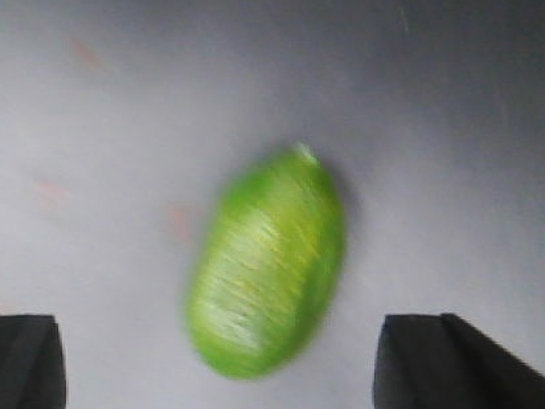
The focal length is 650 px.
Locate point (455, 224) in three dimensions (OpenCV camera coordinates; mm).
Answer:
(71, 8, 263)

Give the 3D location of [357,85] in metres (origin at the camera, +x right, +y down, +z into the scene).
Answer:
(0.034, -0.048, 0.264)

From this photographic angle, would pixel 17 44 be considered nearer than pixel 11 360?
No

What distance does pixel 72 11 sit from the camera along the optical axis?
26.4cm

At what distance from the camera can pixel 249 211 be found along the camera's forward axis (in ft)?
0.756

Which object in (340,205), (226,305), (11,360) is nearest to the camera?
(11,360)

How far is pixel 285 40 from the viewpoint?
10.40 inches

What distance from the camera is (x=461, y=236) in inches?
10.34

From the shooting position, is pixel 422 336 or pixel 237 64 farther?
pixel 237 64

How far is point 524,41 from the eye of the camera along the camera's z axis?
264mm

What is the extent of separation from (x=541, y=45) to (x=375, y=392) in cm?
18.8

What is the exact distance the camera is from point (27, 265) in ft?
0.860

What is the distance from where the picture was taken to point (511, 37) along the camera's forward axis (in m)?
0.264

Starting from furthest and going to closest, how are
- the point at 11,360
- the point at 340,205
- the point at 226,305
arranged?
the point at 340,205, the point at 226,305, the point at 11,360

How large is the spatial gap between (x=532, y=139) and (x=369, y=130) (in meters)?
0.062

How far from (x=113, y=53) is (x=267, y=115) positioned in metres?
0.069

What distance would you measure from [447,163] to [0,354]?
0.663ft

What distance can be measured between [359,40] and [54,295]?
161 millimetres

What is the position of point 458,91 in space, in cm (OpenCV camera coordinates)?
(7.3, -4.4, 26.3)

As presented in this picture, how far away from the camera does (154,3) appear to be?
0.264m

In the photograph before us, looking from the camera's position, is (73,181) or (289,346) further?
(73,181)

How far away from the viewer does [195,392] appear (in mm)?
263

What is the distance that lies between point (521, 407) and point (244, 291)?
13.6 centimetres
